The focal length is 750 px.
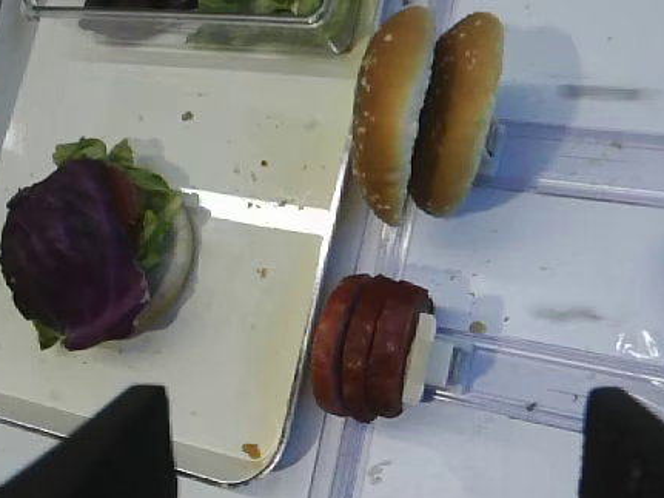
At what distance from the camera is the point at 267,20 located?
385 millimetres

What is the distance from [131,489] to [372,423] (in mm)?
282

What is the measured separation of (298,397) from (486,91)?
17.5cm

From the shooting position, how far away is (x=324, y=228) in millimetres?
403

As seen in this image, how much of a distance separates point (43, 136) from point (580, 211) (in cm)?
32.9

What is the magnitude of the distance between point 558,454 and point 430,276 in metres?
0.103

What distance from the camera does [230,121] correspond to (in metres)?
0.437

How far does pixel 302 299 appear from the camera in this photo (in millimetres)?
399

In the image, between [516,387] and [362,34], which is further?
[362,34]

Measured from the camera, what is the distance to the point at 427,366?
322mm

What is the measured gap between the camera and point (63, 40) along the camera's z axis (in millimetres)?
494

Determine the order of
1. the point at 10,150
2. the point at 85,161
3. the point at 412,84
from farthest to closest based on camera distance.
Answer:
the point at 10,150 > the point at 85,161 > the point at 412,84

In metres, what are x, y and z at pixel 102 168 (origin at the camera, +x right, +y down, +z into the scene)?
(-0.121, -0.042, 0.406)

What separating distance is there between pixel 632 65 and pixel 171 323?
278 millimetres

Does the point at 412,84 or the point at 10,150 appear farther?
the point at 10,150

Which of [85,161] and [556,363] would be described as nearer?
[556,363]

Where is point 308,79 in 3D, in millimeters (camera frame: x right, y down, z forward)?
(-13, -96, 424)

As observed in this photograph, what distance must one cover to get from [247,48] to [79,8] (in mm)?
92

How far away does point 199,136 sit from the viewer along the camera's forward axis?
0.442m

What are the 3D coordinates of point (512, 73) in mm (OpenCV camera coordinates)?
(94, -91, 385)

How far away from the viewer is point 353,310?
12.90 inches

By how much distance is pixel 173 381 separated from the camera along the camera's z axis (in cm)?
41.8

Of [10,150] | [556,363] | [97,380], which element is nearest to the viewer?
[556,363]
